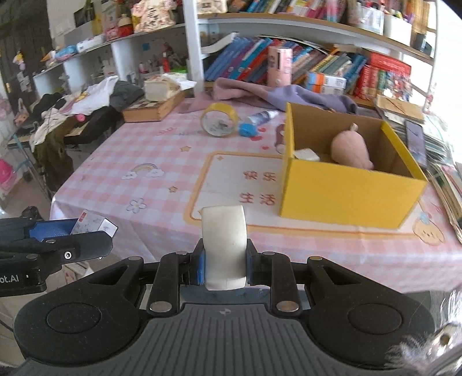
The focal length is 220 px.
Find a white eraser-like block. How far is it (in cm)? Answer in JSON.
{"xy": [224, 246], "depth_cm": 12.0}
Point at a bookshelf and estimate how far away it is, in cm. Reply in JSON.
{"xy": [317, 66], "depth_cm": 65.2}
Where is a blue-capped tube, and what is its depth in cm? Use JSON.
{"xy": [256, 121], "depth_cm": 56.3}
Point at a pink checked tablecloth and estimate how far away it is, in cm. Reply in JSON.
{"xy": [115, 161], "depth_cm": 50.2}
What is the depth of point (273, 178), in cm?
42.1
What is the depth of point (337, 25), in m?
0.482
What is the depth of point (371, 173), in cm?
24.4
